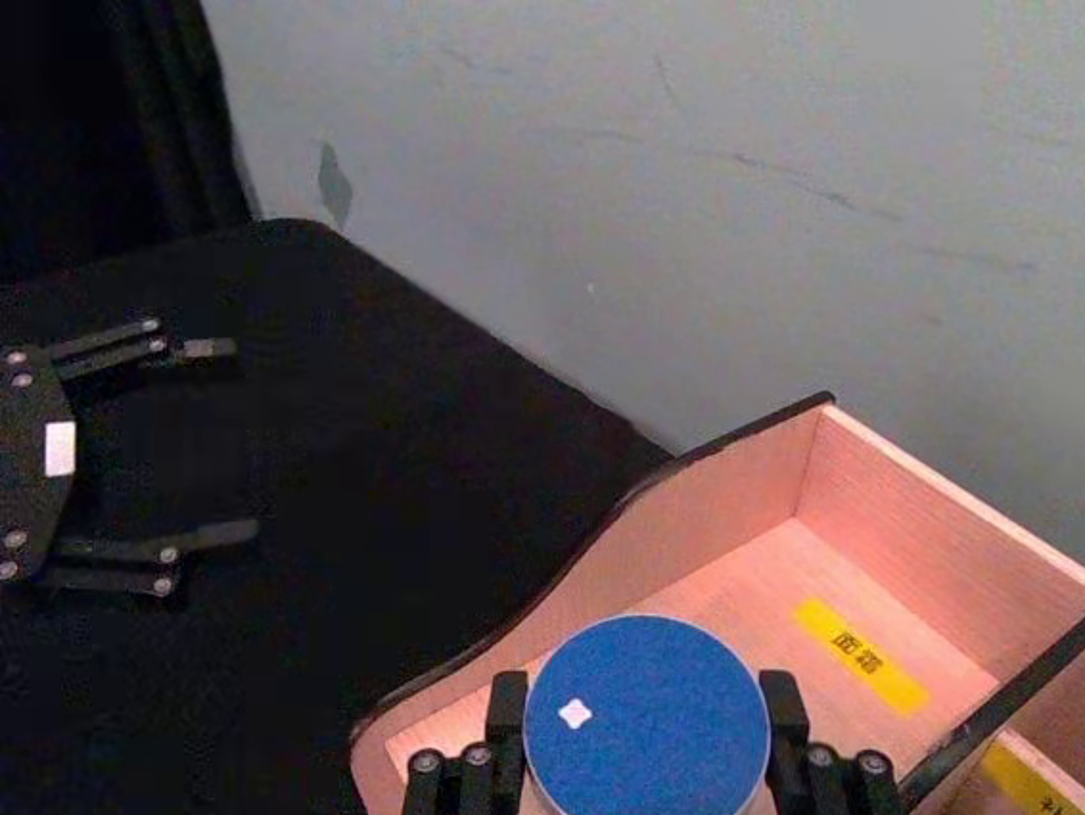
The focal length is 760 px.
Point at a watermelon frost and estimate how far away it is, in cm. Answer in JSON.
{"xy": [633, 758], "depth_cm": 14.4}
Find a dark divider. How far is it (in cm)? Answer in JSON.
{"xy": [1007, 693], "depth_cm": 18.4}
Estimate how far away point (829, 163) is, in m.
0.30
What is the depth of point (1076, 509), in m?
0.29
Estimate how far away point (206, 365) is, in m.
0.28
